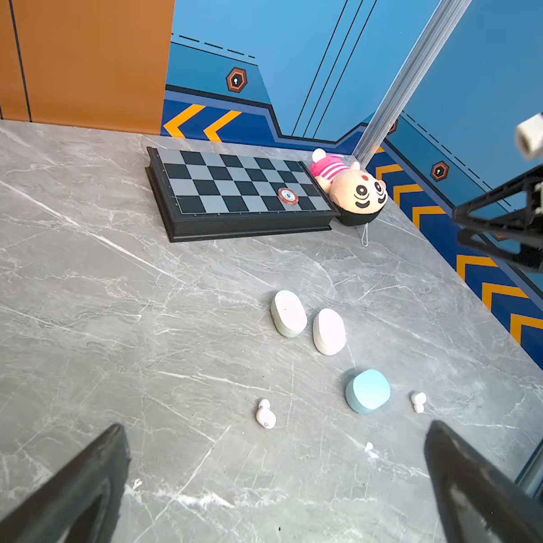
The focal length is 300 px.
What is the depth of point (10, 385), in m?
0.264
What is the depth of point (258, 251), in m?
0.487
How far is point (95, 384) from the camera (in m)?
0.290
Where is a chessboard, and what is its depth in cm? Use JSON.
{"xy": [221, 195], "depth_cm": 47.6}
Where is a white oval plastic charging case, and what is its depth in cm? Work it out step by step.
Pixel: (287, 310)
Edge pixels: (277, 292), (297, 334)
Size in pixels = sqrt((297 - 277)^2 + (334 - 292)^2) = 47 px
Actual size ≈ 5.9 cm
Distance = focal length * actual size / size in pixels = 300 * 5.9 / 47 = 37.7 cm
